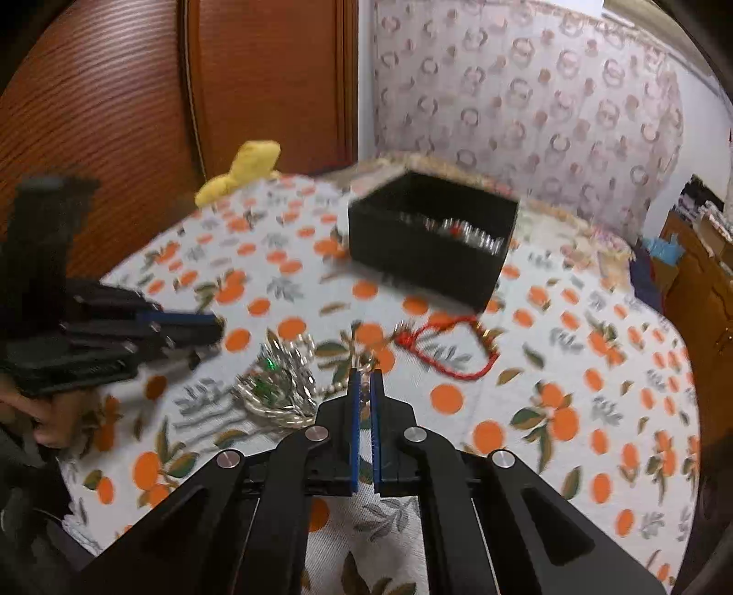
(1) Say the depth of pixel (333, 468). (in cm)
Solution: 7.1
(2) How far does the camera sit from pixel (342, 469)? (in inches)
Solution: 2.8
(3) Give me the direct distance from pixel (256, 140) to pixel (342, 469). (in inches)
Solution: 40.4
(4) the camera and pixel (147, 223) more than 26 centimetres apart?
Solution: yes
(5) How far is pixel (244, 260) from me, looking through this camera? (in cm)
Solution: 26.1
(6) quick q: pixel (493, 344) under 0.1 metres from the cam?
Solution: no
